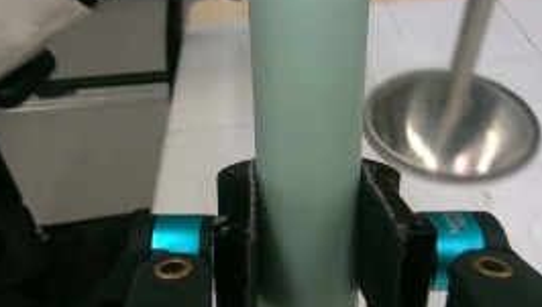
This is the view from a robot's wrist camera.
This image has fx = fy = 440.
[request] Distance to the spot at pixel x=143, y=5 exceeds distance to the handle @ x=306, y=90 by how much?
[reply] 2.19 m
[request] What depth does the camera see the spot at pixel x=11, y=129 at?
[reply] 1.63 m
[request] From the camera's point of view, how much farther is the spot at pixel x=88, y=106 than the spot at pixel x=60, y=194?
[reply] 0.30 m
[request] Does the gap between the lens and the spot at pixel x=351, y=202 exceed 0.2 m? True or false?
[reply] false
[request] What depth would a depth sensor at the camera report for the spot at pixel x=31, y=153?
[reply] 1.52 m
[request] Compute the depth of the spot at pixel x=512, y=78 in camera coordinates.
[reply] 0.43 m
